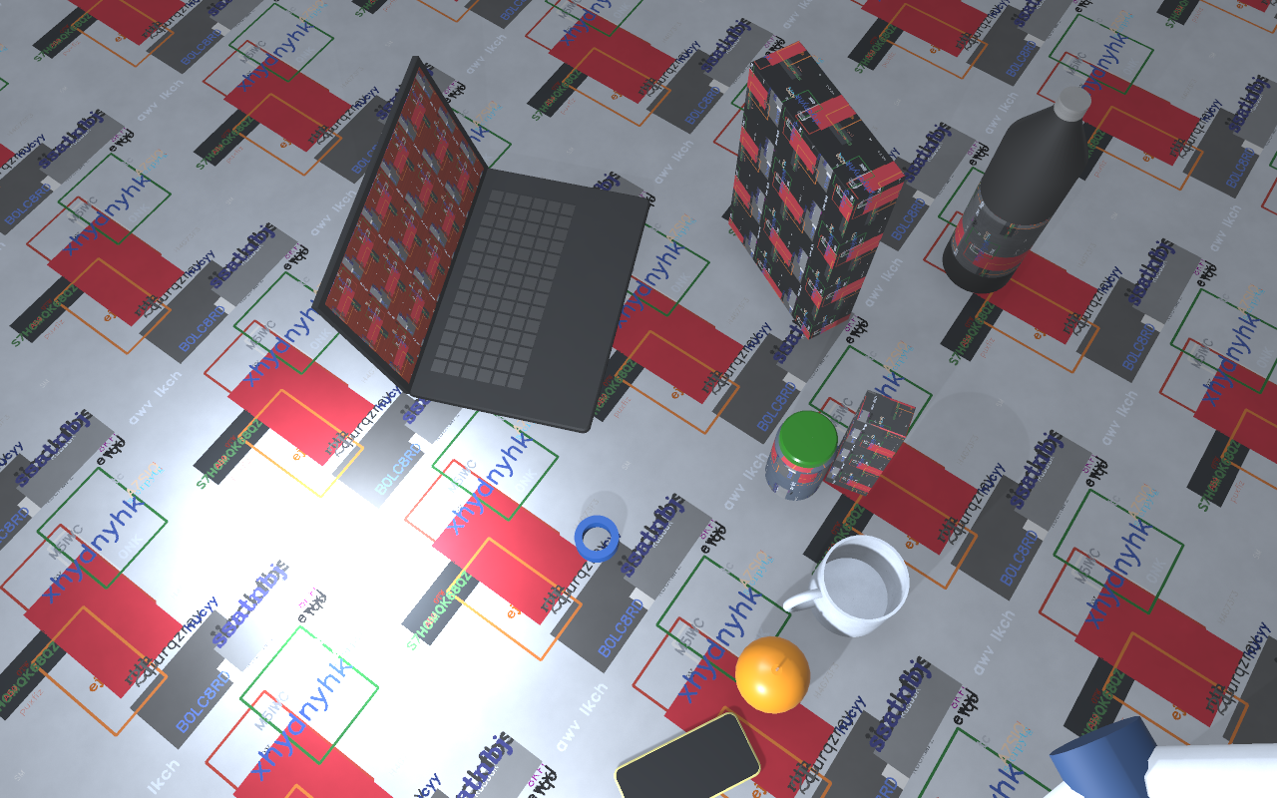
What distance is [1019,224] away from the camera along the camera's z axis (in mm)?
1091

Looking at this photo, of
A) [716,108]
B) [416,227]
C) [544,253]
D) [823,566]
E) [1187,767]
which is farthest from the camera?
[716,108]

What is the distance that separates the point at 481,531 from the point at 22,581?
51.0 cm

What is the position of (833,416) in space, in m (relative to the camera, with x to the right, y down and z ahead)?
(0.230, 0.021, 1.172)

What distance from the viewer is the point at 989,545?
1.11 metres

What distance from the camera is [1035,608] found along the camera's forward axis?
1.08 meters

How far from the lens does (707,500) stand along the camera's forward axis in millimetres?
1134

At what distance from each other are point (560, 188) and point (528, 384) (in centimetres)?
27.8

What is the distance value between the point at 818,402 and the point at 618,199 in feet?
1.20

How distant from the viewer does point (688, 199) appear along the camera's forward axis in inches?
50.81

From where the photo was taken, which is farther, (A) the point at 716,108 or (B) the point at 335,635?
(A) the point at 716,108

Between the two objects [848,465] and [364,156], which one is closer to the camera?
[848,465]

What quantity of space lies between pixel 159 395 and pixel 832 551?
80.7 cm

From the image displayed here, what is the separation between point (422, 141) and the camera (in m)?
1.15

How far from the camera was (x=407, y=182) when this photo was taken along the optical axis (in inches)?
44.41

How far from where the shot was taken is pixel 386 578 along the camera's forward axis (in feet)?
3.62

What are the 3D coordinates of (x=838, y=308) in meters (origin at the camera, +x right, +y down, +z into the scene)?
(0.235, -0.106, 1.169)
